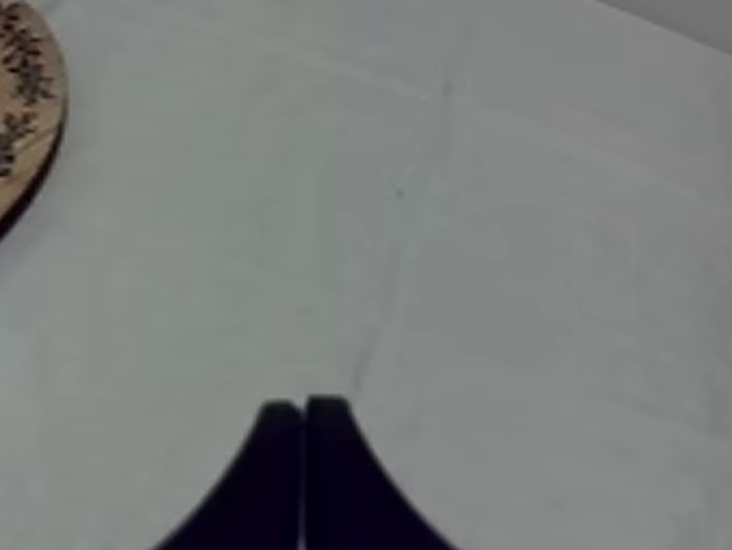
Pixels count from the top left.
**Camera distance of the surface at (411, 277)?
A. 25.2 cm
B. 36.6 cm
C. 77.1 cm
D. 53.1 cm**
B

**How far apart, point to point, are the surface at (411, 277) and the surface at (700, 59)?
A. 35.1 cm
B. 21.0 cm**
A

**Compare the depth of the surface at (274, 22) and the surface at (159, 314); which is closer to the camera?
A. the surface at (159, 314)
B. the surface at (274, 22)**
A

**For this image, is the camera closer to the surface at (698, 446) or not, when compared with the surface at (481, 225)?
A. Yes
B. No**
A

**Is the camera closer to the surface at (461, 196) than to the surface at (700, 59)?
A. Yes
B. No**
A

